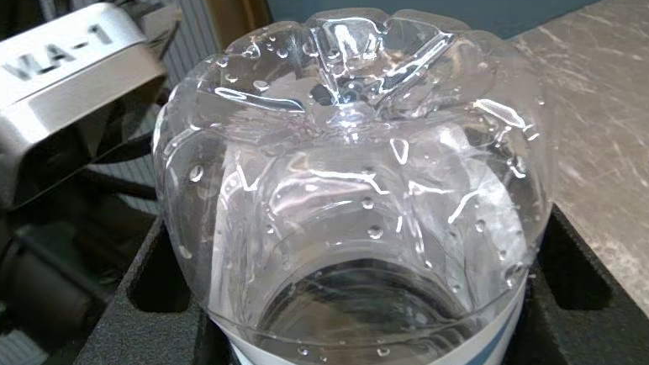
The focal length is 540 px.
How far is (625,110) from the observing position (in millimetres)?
472

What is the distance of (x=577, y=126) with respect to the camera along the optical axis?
467mm

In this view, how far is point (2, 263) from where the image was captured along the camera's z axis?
0.219 metres

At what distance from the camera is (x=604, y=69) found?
52.7 centimetres

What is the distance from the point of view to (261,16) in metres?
0.635

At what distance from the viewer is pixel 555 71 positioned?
0.539 m

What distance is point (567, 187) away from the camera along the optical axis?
1.346ft

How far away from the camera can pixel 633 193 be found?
39.7cm
